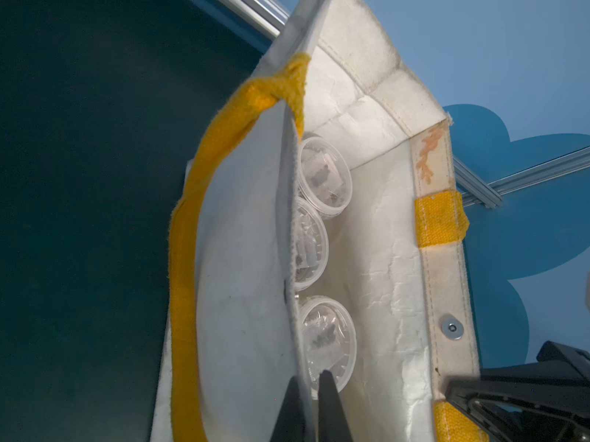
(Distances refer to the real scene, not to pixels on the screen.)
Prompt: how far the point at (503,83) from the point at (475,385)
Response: Approx. 57.5 cm.

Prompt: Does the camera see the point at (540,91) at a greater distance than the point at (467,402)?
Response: Yep.

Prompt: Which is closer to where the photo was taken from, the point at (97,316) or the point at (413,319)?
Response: The point at (413,319).

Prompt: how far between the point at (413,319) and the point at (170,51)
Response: Approx. 39.6 cm.

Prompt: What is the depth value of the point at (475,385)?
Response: Approx. 15.0 cm.

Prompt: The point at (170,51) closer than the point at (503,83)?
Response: Yep.

